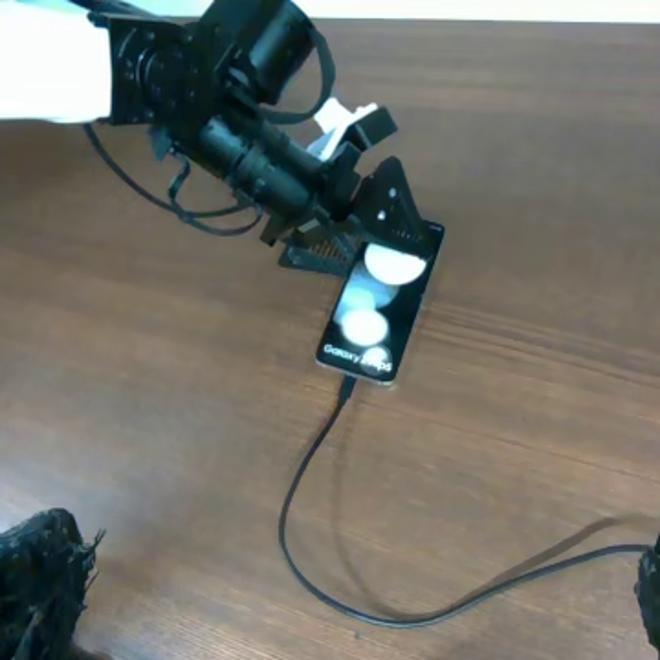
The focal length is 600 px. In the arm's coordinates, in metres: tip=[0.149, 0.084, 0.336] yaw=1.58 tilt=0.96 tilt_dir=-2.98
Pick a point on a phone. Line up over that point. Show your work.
Phone: at (382, 294)
Where the gripper would land: (487, 635)
Gap right in the image ≈ -0.067 m
Gap up in the image ≈ 0.275 m
Image right, in the arm's axes = (cos(yaw), sin(yaw)) = (cos(1.58), sin(1.58)) = (-0.009, 1.000)
Image up, in the arm's axes = (-sin(yaw), cos(yaw)) = (-1.000, -0.009)
Move = gap right × image right + gap up × image up = -0.067 × (-0.009, 1.000) + 0.275 × (-1.000, -0.009) = (-0.274, -0.069) m
Goal = tip + move = (0.149, 0.084) + (-0.274, -0.069) = (-0.125, 0.015) m
Length of the move = √((-0.274)² + (-0.069)²) = 0.283 m
Lined up before moving (within 0.02 m)? 0.283 ≥ 0.02, so no
